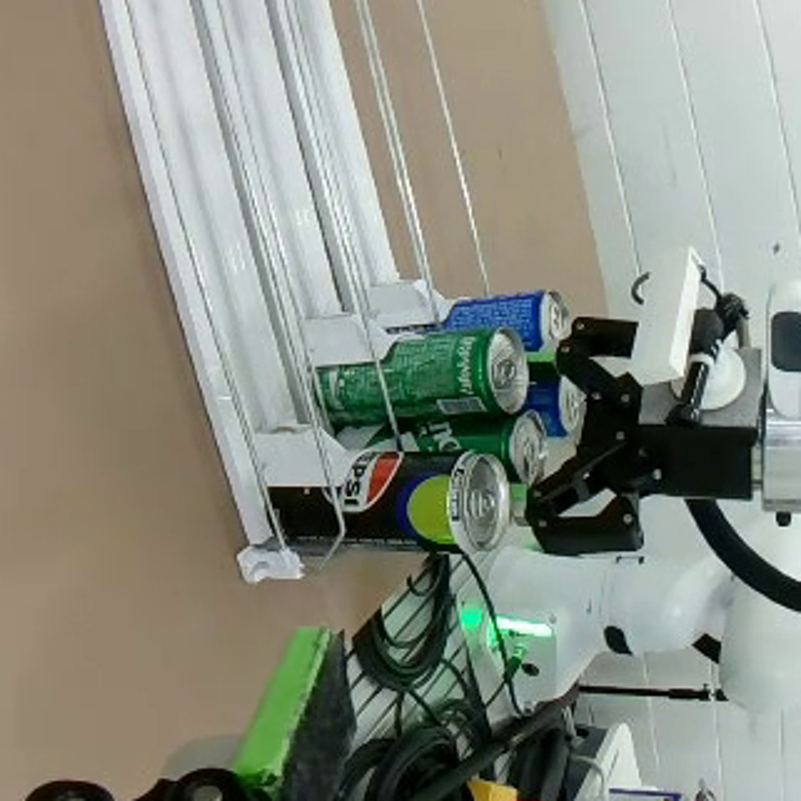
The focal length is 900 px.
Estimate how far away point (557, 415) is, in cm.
59.2
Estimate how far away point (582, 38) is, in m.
1.903
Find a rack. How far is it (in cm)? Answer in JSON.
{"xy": [220, 13], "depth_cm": 51.9}
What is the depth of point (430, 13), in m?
0.764
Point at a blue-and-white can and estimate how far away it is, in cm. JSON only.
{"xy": [537, 313], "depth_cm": 57.5}
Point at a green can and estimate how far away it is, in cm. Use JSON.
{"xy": [470, 373], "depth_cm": 50.8}
